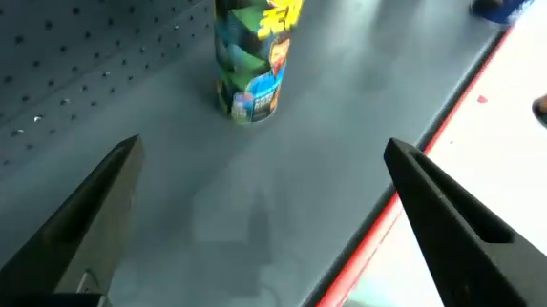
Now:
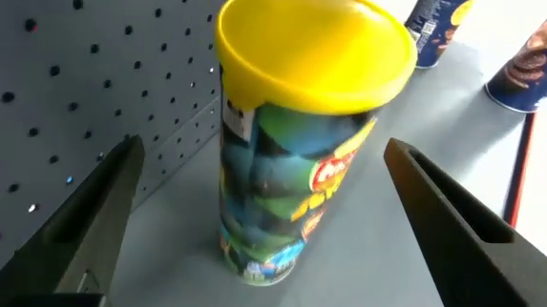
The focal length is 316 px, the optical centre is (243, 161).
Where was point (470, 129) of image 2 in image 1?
[445, 34]
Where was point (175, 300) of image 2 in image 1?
[180, 132]
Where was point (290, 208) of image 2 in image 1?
[256, 21]
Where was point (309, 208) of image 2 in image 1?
[270, 25]
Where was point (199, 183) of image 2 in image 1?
[205, 60]
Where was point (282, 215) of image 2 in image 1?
[250, 27]
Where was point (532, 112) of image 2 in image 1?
[507, 24]
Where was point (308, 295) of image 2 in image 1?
[280, 136]
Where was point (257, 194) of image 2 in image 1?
[234, 8]
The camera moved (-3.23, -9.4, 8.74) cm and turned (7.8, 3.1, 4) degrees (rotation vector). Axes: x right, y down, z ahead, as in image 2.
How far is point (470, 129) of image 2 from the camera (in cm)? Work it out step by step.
Match in image 1: (445, 34)
Lens distortion: small
Corrected for the turn = (445, 34) rotated by (-7.8, -3.1, -4) degrees = (406, 73)
Shift in x = 406 − 470 = -64 px
Pixels from centre = 406 − 243 = 163 px
Depth = (focal length × move right − pixels from centre × move ahead) ÷ shift = (316 × (-3.23) − 163 × 8.74) ÷ (-64) = (-1020.68 − 1424.62) ÷ (-64) = -2445.3 ÷ (-64) = 38.2 cm
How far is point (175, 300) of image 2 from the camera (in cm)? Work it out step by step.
Match in image 1: (180, 132)
Lens distortion: small
Corrected for the turn = (180, 132) rotated by (-7.8, -3.1, -4) degrees = (162, 180)
Shift in y = 180 − 300 = -120 px
Pixels from centre = 180 − 161 = 19 px
Depth = (focal length × move down − pixels from centre × move ahead) ÷ shift = (316 × (-9.4) − 19 × 8.74) ÷ (-120) = (-2970.4 − 166.06) ÷ (-120) = -3136.46 ÷ (-120) = 26.1 cm
